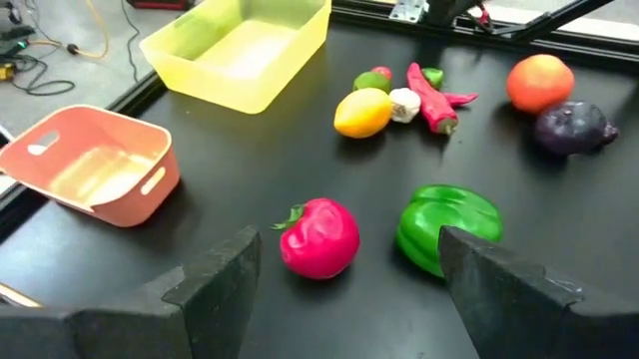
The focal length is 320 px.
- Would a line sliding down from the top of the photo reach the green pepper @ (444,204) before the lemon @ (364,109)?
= no
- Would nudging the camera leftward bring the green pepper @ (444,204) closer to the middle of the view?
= no
